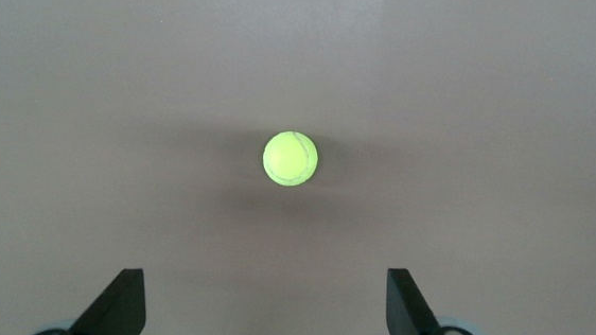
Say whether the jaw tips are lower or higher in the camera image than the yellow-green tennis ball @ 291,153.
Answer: The jaw tips are lower in the camera image.
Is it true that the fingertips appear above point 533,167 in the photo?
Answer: No.
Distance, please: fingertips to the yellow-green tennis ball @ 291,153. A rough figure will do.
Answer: 32 centimeters, roughly.
